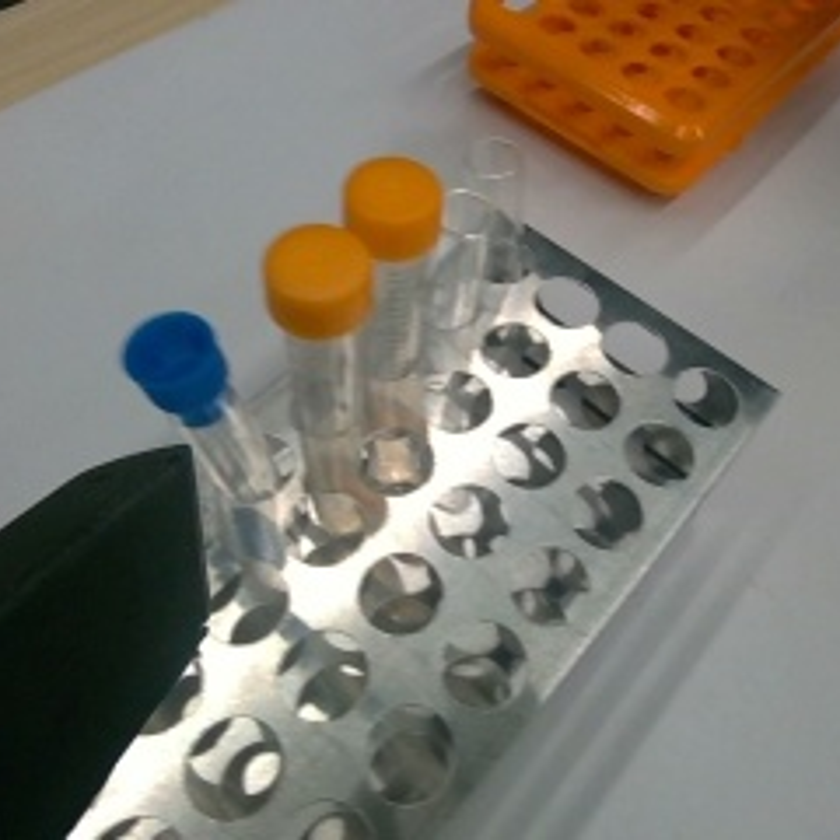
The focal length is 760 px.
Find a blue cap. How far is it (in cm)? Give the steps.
Pixel: (173, 355)
Opposite edges: (129, 337), (226, 386)
Span in pixels = √((226 − 129)² + (386 − 337)²) = 109 px
Physical span ≈ 1.8 cm
Distance = focal length × physical span ÷ span in pixels = 760 × 1.8 ÷ 109 = 12.6 cm
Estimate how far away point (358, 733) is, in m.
0.151
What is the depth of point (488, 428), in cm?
19.1
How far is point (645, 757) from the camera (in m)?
0.226
